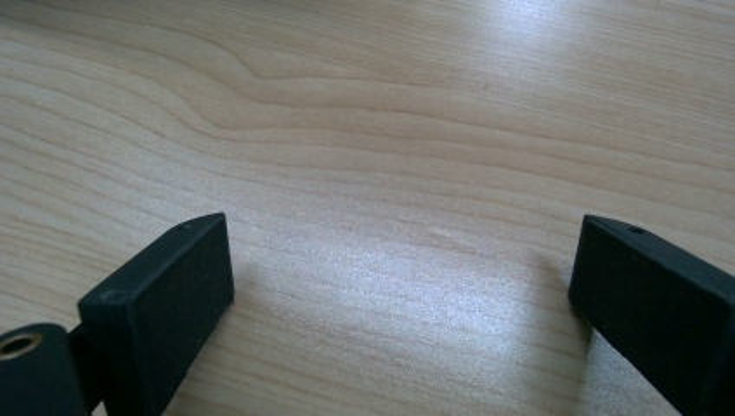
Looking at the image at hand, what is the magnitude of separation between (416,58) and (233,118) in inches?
3.02

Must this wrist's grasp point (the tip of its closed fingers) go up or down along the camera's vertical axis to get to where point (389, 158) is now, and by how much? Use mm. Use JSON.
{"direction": "up", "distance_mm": 24}

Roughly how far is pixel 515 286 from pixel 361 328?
0.045 meters

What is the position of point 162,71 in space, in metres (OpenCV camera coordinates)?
(-0.083, -0.056, 0.152)

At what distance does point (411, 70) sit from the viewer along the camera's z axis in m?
0.150

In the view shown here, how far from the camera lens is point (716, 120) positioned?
5.36 inches

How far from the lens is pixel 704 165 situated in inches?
4.96

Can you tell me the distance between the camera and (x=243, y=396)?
9.3 cm

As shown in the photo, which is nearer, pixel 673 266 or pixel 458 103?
pixel 673 266

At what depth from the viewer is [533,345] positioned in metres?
0.098

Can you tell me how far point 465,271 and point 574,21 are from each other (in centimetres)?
13.1

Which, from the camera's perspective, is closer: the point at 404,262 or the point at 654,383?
the point at 654,383

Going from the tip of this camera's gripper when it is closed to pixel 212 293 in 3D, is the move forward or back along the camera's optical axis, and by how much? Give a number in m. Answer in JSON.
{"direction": "back", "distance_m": 0.034}

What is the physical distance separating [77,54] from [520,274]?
0.193m

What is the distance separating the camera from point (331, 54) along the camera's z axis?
0.156 m

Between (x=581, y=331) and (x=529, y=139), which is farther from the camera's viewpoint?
(x=529, y=139)

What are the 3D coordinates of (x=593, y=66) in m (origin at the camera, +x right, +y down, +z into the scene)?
(0.091, -0.057, 0.151)

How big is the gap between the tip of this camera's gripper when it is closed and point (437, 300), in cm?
2.3

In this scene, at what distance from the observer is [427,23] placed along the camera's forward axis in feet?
0.541

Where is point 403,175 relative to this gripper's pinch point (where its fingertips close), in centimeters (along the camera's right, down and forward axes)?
(0.3, -1.7, 1.3)

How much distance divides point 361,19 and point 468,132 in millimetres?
76

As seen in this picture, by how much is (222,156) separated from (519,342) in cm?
10.9

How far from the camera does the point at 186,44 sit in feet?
0.527

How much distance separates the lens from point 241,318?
10.3 cm

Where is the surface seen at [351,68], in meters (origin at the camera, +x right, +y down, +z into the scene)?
(-0.006, -0.056, 0.152)

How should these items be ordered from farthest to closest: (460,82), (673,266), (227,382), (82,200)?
(460,82), (82,200), (227,382), (673,266)

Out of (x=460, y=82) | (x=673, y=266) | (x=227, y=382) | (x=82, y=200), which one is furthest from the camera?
(x=460, y=82)
